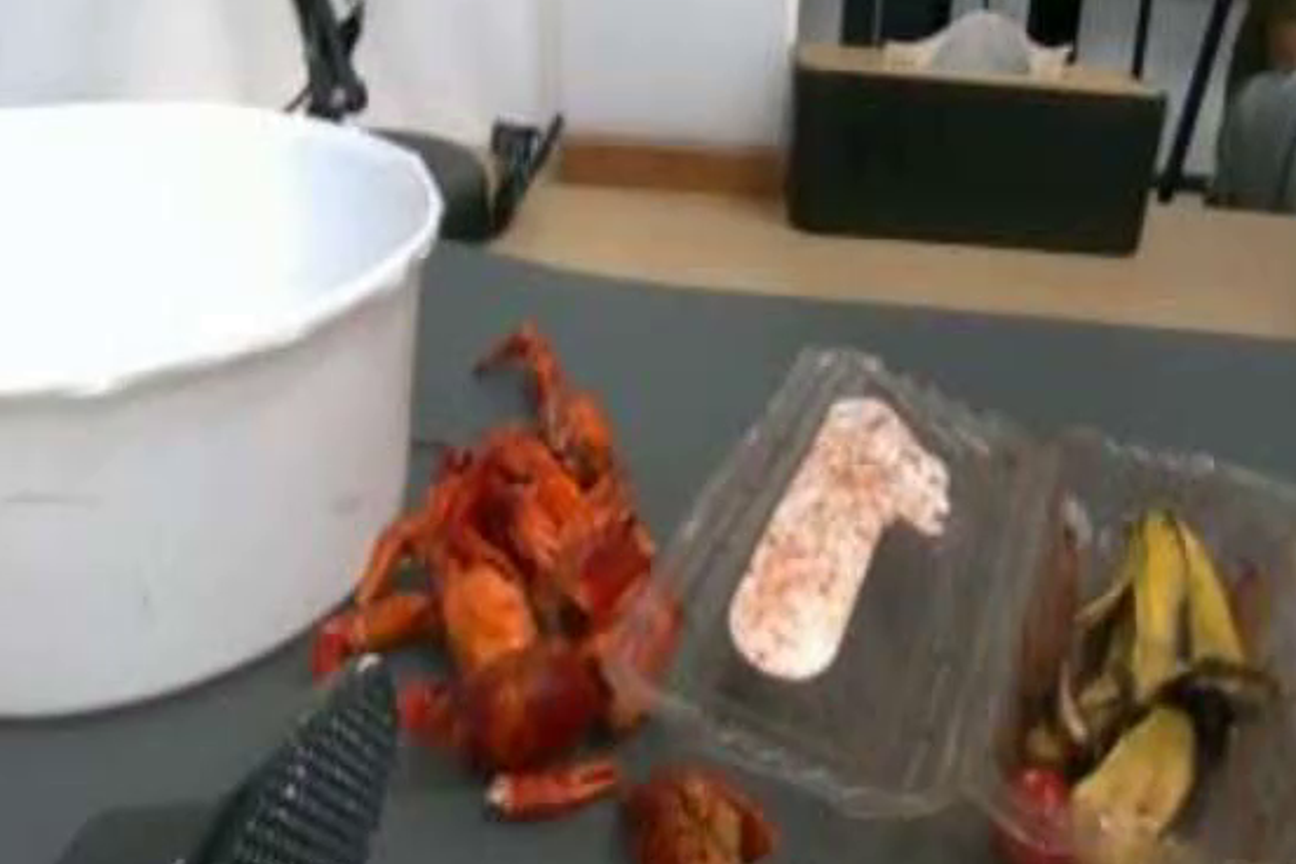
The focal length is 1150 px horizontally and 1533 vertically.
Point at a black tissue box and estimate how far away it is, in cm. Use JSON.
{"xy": [907, 156], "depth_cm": 70.5}
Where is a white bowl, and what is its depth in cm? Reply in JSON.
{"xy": [48, 379], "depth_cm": 28.2}
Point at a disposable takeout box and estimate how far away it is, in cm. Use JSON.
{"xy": [900, 731], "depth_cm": 32.7}
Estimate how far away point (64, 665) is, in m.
0.325
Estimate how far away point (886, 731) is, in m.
0.327
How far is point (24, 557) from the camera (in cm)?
30.5
